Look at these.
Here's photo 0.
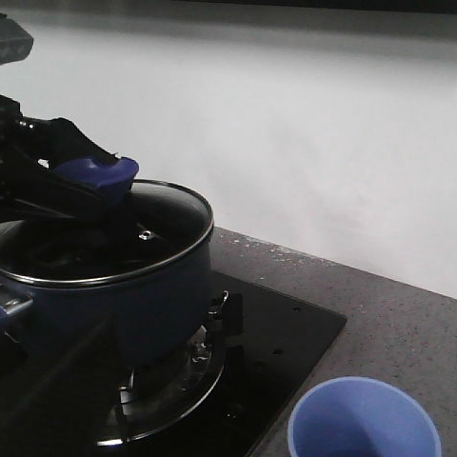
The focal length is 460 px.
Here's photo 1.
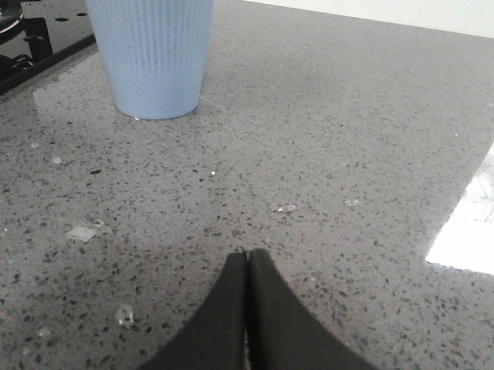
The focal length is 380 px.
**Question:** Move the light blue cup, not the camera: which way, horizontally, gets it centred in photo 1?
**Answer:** right

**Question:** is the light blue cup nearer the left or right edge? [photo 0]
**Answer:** right

